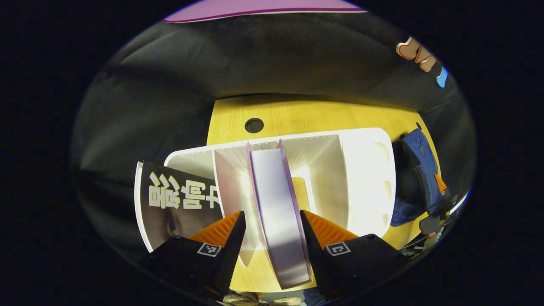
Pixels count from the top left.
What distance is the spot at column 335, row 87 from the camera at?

30.2 centimetres

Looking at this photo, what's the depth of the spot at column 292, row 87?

31.3 centimetres

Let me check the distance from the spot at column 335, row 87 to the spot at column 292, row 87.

11.9 centimetres

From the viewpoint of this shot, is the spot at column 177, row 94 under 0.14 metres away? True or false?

False

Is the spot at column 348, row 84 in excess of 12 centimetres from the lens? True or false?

True

